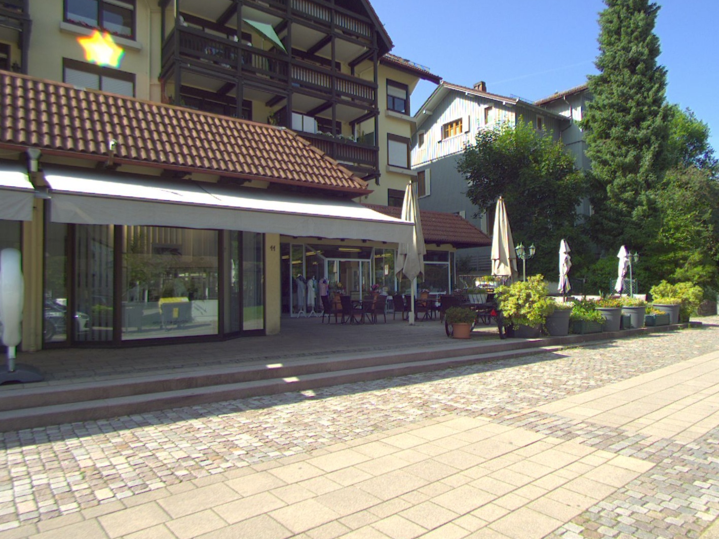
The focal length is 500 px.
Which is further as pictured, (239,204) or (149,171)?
(149,171)

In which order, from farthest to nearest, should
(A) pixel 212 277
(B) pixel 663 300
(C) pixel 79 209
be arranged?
(B) pixel 663 300
(A) pixel 212 277
(C) pixel 79 209

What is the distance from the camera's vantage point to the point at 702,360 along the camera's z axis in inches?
354

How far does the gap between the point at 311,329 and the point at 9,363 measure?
7.31m

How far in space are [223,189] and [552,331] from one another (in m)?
7.88

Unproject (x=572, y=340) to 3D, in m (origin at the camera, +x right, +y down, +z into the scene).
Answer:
(4.86, 1.55, 11.42)

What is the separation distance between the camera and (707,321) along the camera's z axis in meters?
17.1

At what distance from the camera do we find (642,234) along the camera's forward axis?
2167cm

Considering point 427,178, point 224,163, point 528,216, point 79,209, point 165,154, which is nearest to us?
point 79,209

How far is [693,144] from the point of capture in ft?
112

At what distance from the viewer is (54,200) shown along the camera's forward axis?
6090 millimetres

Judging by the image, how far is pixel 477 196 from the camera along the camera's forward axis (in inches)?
1021

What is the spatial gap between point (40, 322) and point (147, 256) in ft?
7.08

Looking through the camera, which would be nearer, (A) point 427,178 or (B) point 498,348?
(B) point 498,348

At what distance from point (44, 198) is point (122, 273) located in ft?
12.3

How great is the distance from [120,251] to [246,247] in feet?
8.68

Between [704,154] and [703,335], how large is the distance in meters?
27.4

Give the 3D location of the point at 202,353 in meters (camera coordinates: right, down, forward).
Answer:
(-2.55, 1.32, 8.22)

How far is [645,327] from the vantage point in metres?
13.6

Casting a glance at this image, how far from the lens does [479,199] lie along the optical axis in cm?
2613

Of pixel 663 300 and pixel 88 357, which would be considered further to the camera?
pixel 663 300

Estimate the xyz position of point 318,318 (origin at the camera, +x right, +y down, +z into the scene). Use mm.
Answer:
(-1473, 1699, 18236)

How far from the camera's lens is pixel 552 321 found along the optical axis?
1160 centimetres
